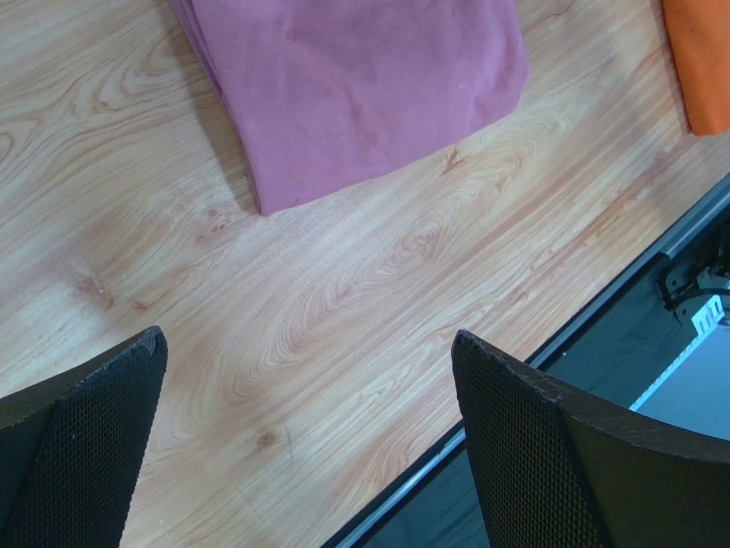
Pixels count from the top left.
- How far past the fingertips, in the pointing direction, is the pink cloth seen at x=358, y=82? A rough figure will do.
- 0.25 m
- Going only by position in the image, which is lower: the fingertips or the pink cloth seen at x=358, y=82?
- the fingertips
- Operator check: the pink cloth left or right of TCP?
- right
